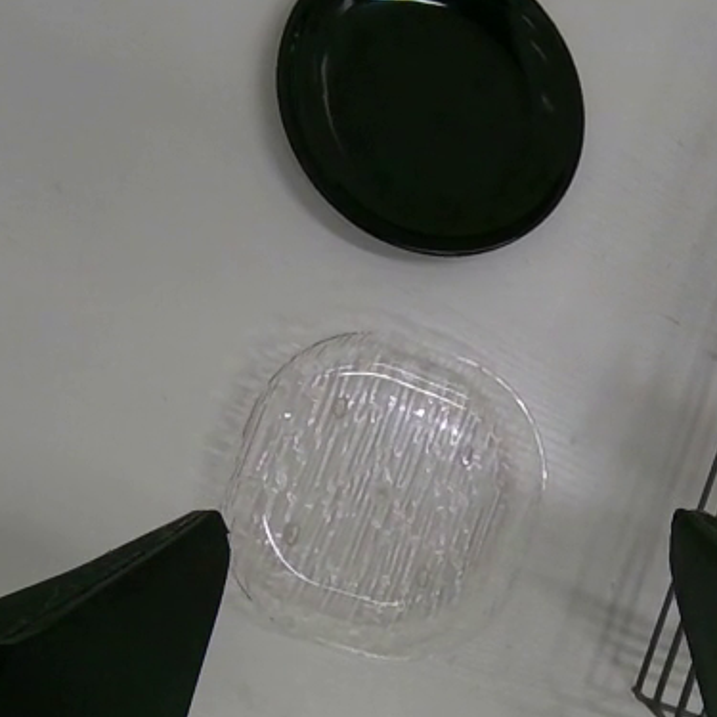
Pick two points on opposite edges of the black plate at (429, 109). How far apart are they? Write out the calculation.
True size ≈ 14.8 cm
Opposite edges: (282, 115), (584, 115)
Size in the image = 584 − 282 = 302 px
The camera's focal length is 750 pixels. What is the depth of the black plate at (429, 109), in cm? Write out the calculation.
Distance = focal length × true size ÷ size in the image = 750 × 14.8 ÷ 302 = 36.8 cm
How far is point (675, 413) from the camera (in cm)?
40.4
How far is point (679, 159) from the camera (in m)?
0.409
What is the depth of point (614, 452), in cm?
39.2
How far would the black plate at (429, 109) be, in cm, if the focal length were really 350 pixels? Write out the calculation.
Distance = focal length × true size ÷ size in the image = 350 × 14.8 ÷ 302 = 17.2 cm
